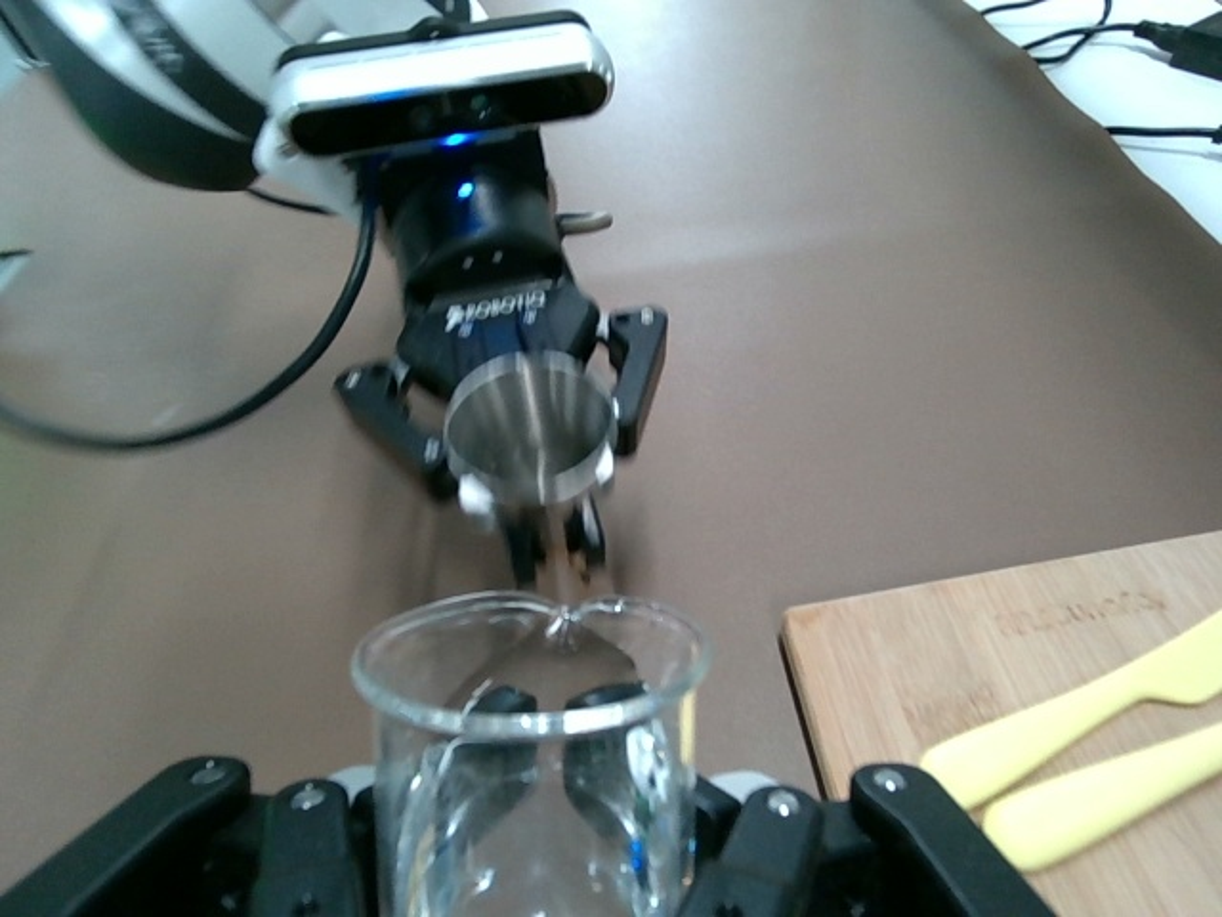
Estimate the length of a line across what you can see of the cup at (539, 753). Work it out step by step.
Actual span ≈ 4.9 cm
Opposite edges: (377, 753), (694, 753)
Span in pixels = 694 - 377 = 317 px
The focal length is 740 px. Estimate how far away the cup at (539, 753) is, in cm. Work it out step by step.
Depth = focal length × actual span / span in pixels = 740 × 4.9 / 317 = 11.4 cm
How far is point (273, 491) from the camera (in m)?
0.438
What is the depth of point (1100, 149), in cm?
54.4
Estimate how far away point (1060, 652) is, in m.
0.292
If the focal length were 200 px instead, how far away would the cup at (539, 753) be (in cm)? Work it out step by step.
Depth = focal length × actual span / span in pixels = 200 × 4.9 / 317 = 3.1 cm
